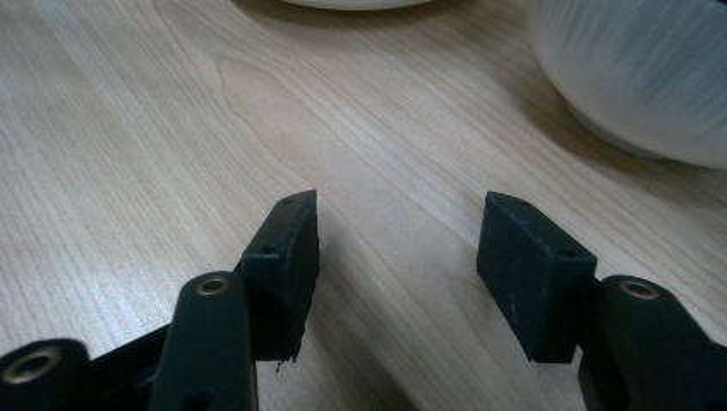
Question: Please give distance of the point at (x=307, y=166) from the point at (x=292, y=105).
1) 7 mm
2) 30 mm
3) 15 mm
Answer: 2)

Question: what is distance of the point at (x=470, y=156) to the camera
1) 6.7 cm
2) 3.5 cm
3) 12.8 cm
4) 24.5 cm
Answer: 3)

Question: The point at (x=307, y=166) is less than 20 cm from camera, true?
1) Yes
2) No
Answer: 1)

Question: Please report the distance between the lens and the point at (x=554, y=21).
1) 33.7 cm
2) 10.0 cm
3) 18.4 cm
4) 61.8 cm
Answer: 2)

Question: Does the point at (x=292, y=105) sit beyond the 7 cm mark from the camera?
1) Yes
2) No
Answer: 1)

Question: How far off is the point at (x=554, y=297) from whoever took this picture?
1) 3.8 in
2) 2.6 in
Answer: 2)

